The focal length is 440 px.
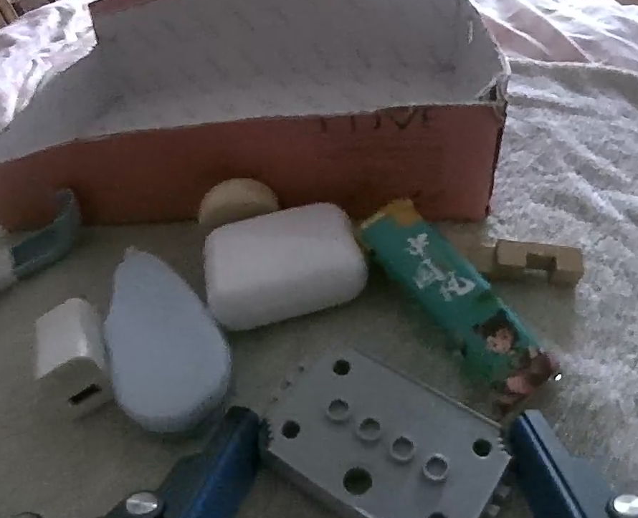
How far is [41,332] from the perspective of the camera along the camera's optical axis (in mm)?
128

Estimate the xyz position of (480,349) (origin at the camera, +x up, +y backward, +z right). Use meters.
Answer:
(-0.026, -0.117, 0.046)

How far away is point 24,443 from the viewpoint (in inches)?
4.88

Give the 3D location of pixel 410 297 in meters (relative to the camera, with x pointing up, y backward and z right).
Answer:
(-0.013, -0.145, 0.031)

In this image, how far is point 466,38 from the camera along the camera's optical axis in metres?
0.233

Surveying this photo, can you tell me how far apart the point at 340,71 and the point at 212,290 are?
0.686ft

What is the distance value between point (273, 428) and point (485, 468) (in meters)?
0.057

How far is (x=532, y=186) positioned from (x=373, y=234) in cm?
9.2

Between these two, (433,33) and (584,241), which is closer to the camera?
(584,241)

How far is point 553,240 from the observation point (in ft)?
0.513

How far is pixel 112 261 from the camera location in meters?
0.182

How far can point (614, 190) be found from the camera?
0.175 m

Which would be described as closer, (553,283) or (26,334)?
(553,283)

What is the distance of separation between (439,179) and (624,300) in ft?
0.273

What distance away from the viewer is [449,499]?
0.297ft

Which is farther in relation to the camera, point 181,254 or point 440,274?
point 181,254

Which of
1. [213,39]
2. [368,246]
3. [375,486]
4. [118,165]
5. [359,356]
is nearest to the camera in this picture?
[375,486]

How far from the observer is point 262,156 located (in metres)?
0.159

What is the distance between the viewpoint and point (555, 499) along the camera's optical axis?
0.069m

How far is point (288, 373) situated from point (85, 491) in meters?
0.079

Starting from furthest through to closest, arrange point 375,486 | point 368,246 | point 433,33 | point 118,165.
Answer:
1. point 433,33
2. point 118,165
3. point 368,246
4. point 375,486

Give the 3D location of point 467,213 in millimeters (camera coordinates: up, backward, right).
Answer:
(19, -166, 58)

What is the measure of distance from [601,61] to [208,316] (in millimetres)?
366
